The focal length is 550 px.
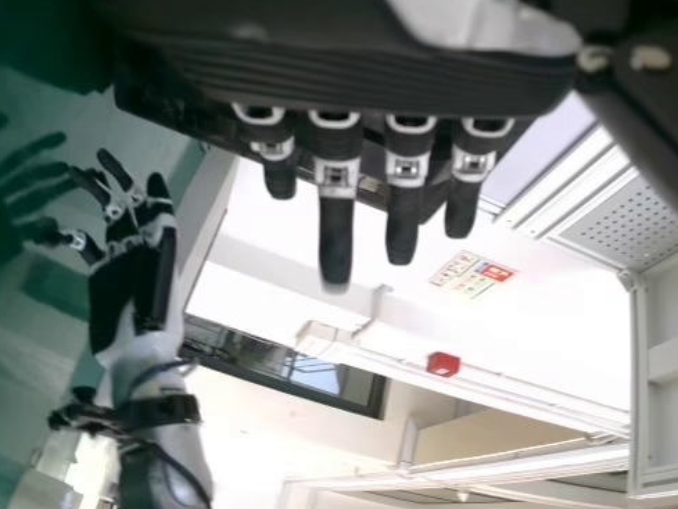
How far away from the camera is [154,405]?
1.015 feet

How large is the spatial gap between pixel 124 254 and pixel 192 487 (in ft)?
0.531

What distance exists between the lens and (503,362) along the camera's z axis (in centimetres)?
121.1

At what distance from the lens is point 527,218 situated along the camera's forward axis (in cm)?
83.5

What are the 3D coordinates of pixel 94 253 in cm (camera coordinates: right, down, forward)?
(-17.4, 0.0, 36.6)

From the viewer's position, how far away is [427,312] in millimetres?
1171

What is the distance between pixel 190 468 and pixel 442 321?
0.926 meters

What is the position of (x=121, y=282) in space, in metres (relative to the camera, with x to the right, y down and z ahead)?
(-0.146, 0.020, 0.349)

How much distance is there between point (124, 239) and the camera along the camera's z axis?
0.367 m

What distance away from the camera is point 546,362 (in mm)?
1230

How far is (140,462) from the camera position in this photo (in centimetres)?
29.5

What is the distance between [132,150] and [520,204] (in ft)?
1.909

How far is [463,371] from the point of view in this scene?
121.5cm

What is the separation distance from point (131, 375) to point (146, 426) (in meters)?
0.035

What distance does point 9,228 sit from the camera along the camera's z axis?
0.274 meters

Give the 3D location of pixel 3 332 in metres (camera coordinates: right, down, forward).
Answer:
(-0.215, 0.052, 0.309)
